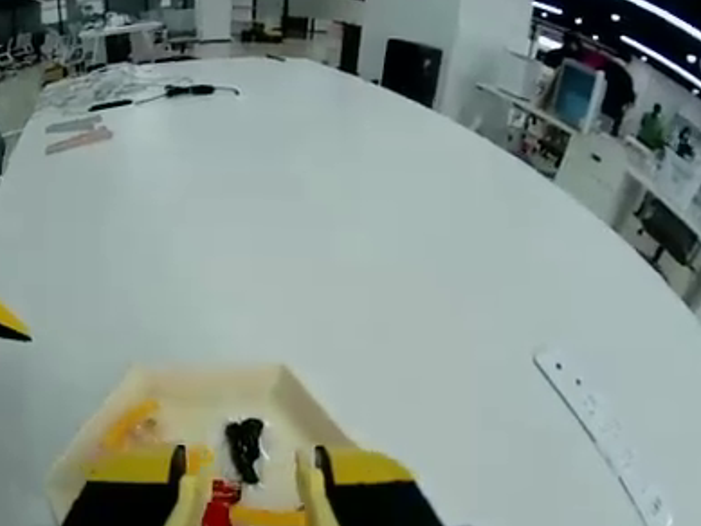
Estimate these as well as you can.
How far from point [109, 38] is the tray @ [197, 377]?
approximately 544cm

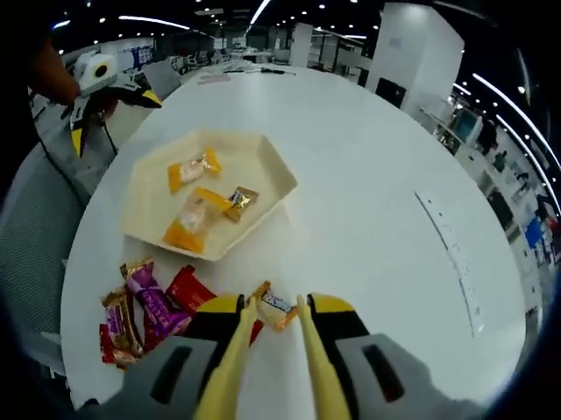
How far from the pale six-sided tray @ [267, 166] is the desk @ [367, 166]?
approximately 19cm

